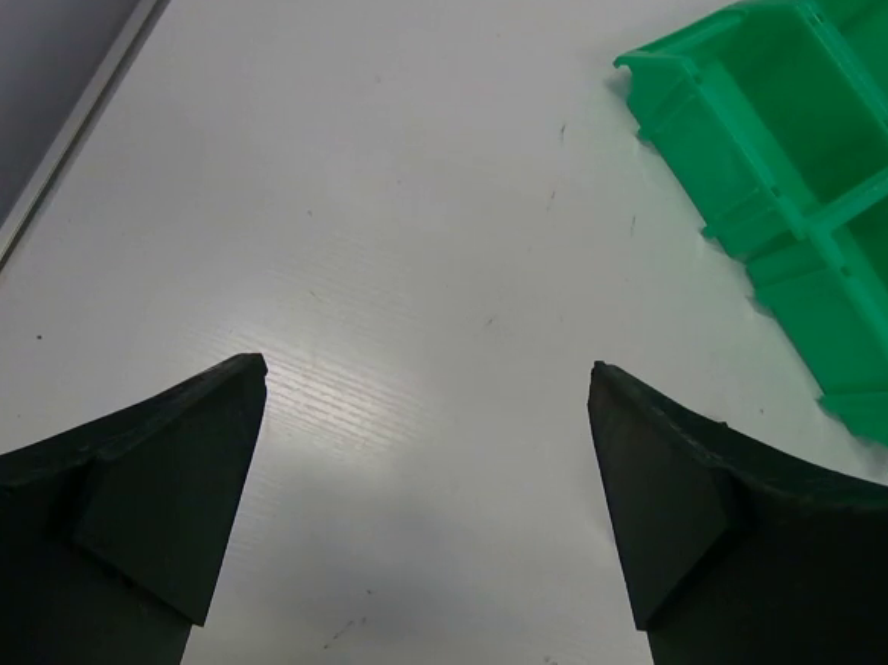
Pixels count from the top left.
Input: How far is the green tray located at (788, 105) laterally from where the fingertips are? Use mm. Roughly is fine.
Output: right: 264
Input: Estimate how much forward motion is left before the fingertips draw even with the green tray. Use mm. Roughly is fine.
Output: 327
